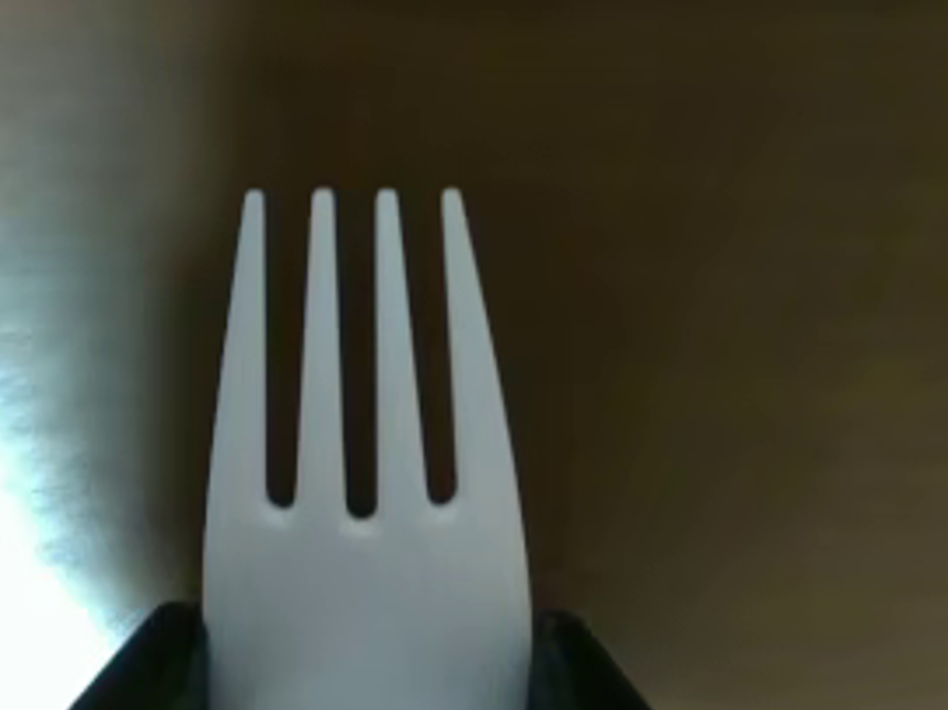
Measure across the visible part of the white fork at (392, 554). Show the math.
Physical size ~ 2.5 cm
Endpoints: (208, 554), (522, 554)
Apparent size = 522 - 208 = 314 px
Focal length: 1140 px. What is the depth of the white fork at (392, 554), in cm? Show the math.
Depth = focal length * physical size / apparent size = 1140 * 2.5 / 314 = 9.1 cm
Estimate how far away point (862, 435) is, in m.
0.10
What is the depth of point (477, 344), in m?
0.09
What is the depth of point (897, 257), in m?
0.09
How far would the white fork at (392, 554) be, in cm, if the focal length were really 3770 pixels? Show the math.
Depth = focal length * physical size / apparent size = 3770 * 2.5 / 314 = 30.0 cm
